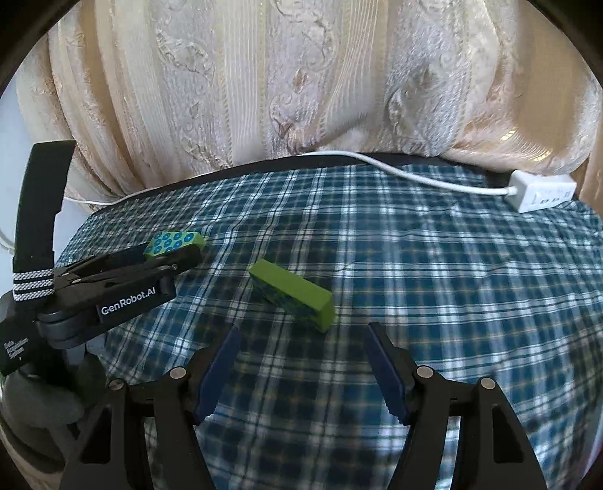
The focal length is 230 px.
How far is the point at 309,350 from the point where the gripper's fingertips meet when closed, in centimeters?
1.9

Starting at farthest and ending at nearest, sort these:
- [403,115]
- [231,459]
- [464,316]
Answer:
1. [403,115]
2. [464,316]
3. [231,459]

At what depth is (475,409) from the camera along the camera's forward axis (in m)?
0.05

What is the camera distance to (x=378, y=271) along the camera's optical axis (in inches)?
6.66

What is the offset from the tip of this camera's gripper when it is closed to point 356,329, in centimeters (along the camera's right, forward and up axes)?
(3.3, 1.4, -0.3)

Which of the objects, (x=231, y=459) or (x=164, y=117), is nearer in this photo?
(x=231, y=459)

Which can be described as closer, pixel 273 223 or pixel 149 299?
pixel 149 299

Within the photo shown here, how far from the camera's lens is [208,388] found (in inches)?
2.79

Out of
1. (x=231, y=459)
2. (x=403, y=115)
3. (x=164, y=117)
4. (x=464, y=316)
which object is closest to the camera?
(x=231, y=459)

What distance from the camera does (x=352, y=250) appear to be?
18.7 centimetres

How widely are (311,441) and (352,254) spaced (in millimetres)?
138

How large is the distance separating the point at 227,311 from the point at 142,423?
116 millimetres

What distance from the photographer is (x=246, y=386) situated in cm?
12.9

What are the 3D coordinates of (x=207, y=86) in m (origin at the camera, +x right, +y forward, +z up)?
(-0.130, 0.225, 0.244)

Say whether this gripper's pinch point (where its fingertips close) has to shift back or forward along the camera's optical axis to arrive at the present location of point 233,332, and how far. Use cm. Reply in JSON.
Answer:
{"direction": "back", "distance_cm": 2.7}

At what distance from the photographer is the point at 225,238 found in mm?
227

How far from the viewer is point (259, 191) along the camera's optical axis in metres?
0.28

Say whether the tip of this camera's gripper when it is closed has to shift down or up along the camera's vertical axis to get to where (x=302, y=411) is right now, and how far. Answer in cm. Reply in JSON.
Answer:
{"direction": "down", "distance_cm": 4.6}

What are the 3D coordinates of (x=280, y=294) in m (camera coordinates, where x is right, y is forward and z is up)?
(-0.014, 0.144, -0.017)

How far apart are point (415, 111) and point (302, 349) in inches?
10.25

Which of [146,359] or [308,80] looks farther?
[308,80]

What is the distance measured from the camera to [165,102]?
0.24 m

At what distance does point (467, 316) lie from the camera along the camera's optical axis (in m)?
0.13

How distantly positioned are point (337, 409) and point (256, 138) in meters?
0.34

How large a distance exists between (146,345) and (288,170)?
0.27m

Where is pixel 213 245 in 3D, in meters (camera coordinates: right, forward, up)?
(-0.091, 0.224, 0.022)
